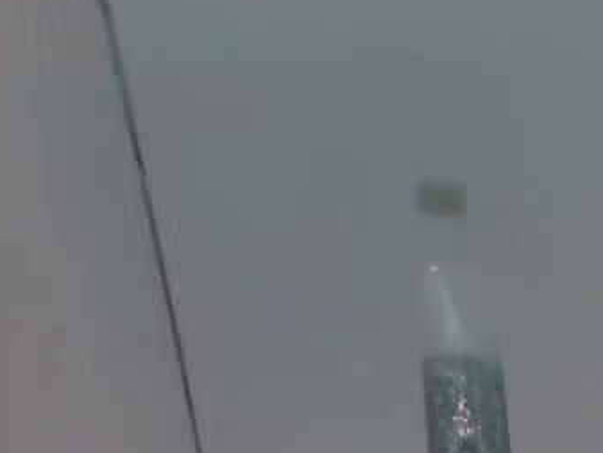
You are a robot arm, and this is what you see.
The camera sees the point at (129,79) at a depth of 28in.
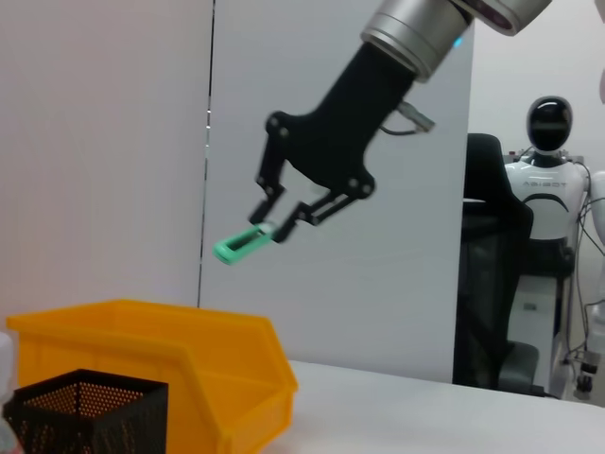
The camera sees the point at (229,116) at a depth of 36in.
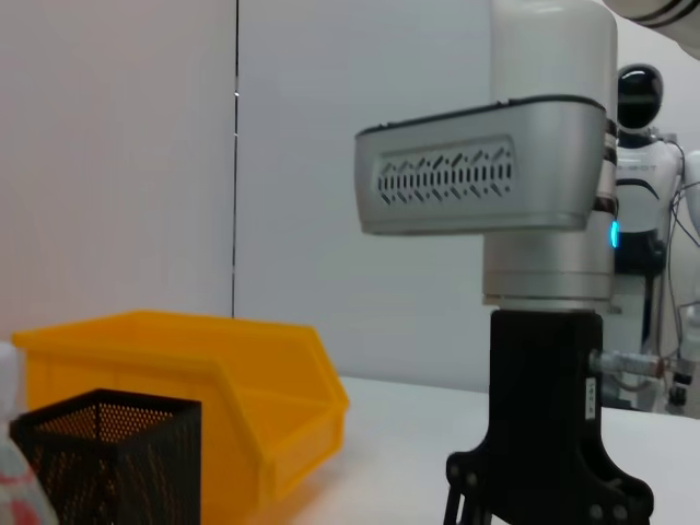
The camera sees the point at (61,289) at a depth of 25in.
